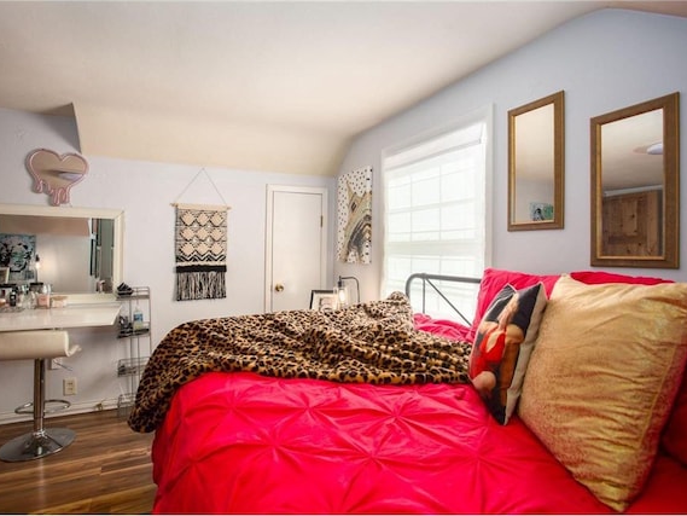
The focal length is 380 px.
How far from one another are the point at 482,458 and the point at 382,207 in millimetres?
2486

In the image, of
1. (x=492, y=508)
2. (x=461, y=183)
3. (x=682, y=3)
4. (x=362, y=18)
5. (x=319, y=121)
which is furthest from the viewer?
(x=319, y=121)

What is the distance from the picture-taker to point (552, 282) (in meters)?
1.49

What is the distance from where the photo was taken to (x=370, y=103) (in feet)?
9.08

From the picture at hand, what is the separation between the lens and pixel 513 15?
1.76 metres

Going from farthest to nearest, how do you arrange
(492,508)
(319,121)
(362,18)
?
(319,121)
(362,18)
(492,508)

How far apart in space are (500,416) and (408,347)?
0.48m

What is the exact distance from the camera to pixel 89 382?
307 cm

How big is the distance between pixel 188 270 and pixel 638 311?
130 inches

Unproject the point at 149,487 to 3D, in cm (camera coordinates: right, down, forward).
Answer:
(-106, 125, 202)

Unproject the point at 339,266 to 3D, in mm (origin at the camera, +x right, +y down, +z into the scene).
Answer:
(-42, 88, 3916)

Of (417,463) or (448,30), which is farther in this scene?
(448,30)

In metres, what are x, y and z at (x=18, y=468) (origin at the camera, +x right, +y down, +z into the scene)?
(-1.93, 1.24, 2.19)

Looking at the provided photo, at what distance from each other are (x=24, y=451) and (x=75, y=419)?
0.56m

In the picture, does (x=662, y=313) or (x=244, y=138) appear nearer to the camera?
(x=662, y=313)

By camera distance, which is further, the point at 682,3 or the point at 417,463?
the point at 682,3

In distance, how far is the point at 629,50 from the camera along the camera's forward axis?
5.21 ft

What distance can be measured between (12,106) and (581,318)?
383cm

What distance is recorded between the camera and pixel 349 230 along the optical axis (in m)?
3.62

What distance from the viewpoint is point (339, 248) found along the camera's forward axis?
3823 mm

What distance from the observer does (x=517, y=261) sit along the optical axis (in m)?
2.08

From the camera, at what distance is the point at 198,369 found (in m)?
1.34

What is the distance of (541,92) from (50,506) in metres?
3.23
